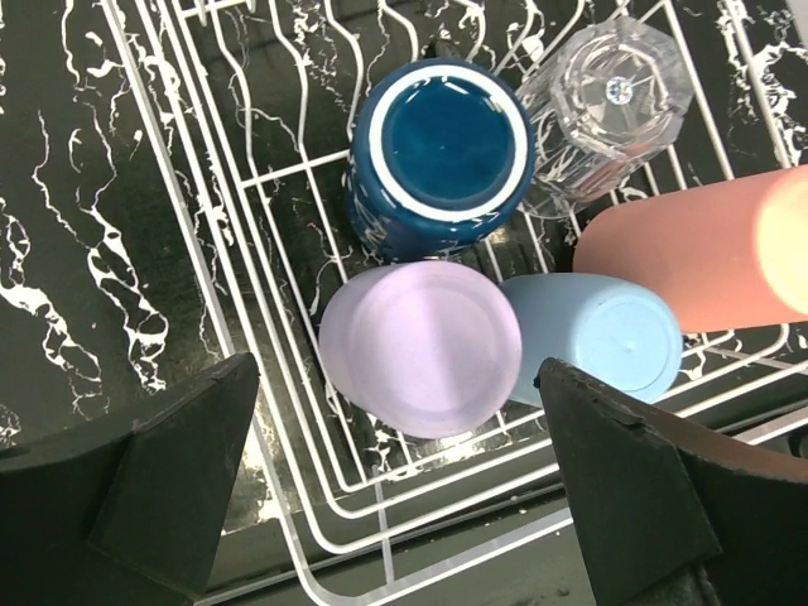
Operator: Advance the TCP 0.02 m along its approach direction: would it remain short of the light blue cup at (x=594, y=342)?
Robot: Yep.
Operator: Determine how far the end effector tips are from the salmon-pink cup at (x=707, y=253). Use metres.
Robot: 0.148 m.
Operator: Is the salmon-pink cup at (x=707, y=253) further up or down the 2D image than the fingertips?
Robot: Up.
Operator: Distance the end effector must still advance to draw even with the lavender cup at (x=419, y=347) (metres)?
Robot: 0.015 m.
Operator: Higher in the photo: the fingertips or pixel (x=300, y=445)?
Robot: The fingertips.
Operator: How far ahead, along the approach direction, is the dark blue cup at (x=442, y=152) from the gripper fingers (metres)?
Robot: 0.111 m.
